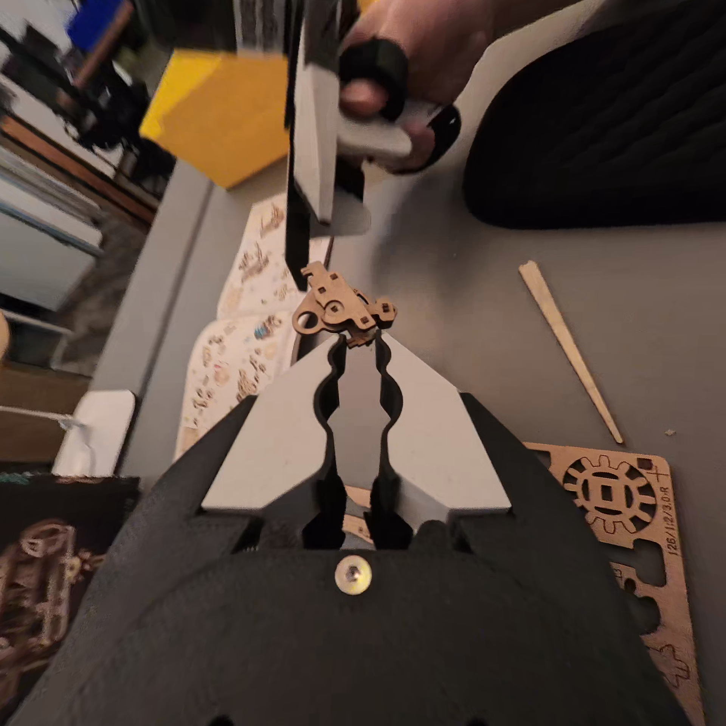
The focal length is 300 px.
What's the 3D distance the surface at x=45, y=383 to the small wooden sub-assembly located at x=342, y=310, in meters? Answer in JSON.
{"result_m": 2.790}
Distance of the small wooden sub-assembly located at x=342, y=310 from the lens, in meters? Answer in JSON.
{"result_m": 0.145}
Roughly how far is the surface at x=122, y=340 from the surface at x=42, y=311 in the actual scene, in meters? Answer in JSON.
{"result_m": 4.857}
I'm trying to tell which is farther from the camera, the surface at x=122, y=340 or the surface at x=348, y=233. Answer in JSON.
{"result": "surface at x=122, y=340"}
